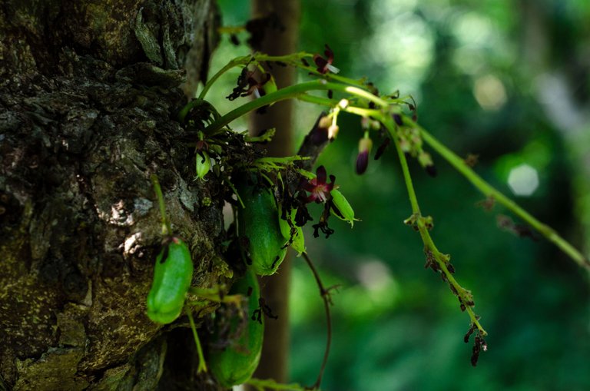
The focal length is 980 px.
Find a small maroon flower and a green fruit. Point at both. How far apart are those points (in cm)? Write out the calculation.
Small maroon flower: at (252, 85), depth ≈ 48.6 cm
Green fruit: at (244, 339), depth ≈ 47.4 cm
Offset across the image ≈ 12.4 cm
Depth offset = 48.6 − 47.4 = 1.2 cm
Distance = √(offset across the image² + depth offset²) = √(12.4² + 1.2²) = 12.5 cm
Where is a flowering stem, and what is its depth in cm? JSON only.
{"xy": [426, 233], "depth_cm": 43.6}
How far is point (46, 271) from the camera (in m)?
0.42
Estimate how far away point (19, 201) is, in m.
0.41
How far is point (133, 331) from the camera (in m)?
0.43
